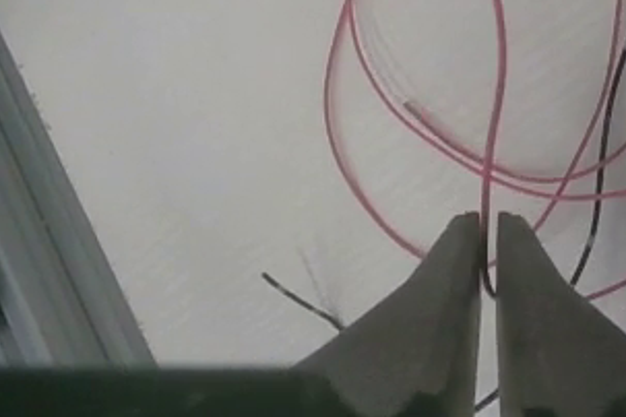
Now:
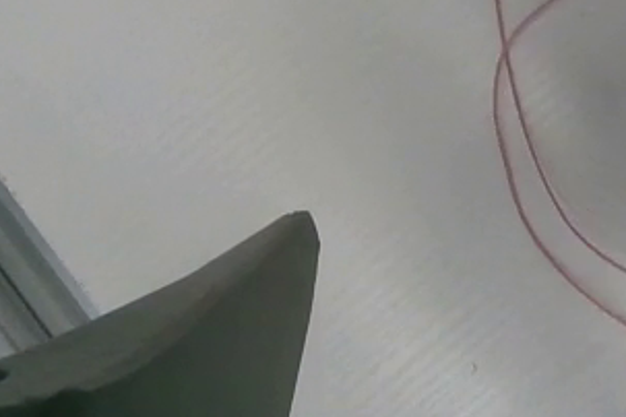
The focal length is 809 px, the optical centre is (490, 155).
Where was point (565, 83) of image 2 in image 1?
out of view
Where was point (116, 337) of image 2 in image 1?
on the gripper
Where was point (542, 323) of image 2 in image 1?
out of view
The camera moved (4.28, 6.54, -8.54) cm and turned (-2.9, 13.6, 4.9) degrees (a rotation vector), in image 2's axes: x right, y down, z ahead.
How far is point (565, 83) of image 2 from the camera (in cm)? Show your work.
In image 1: out of view, so can't triangulate
Depth ~ 27.2 cm
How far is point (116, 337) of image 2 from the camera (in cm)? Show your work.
In image 1: it moves with the camera, so can't triangulate
Depth ~ 9.0 cm
